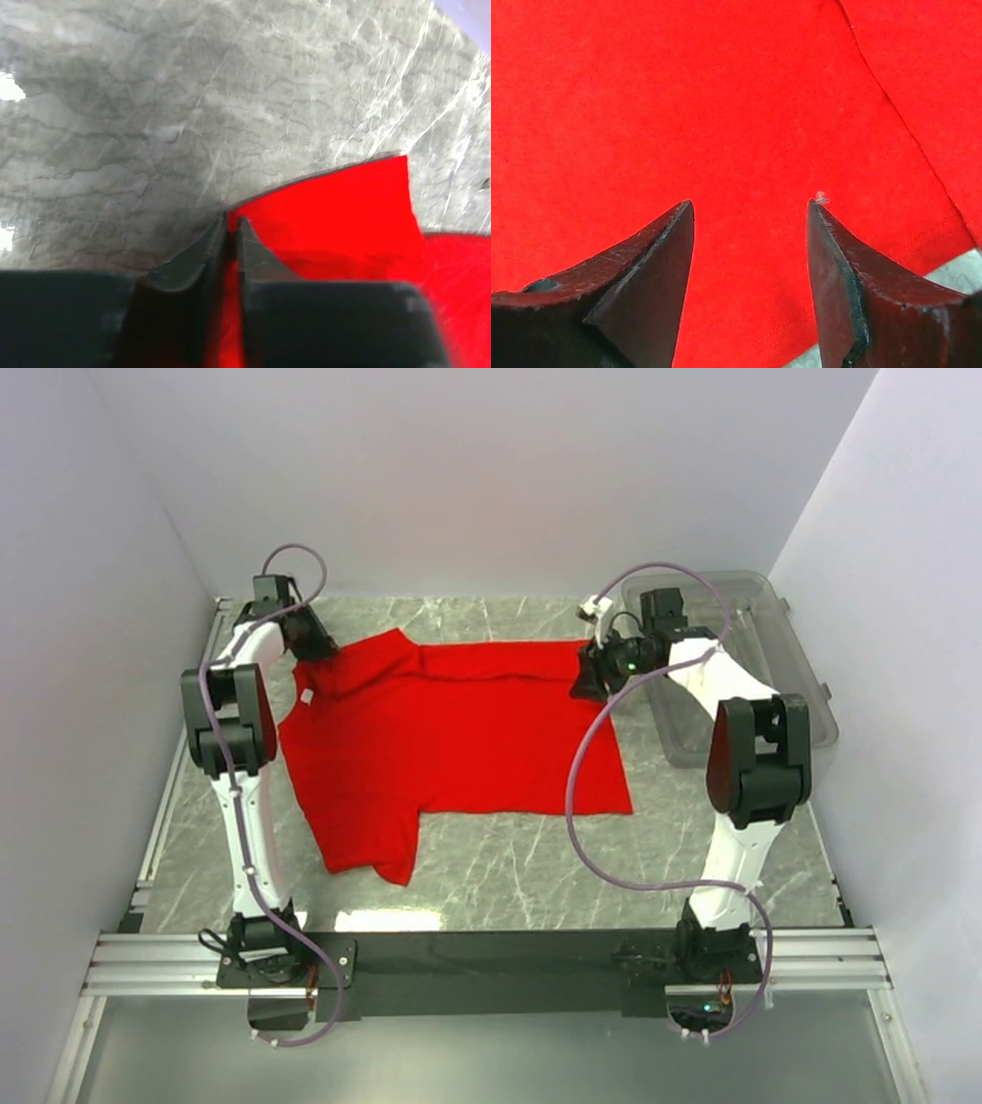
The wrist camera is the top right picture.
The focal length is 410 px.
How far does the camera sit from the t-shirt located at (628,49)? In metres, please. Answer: ~0.26 metres
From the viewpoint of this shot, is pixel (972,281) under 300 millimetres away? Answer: yep
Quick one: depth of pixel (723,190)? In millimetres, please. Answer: ~244 millimetres
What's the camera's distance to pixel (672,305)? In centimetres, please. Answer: ~12 centimetres
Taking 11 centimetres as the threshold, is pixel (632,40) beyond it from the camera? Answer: yep
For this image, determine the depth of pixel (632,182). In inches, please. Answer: ~10 inches
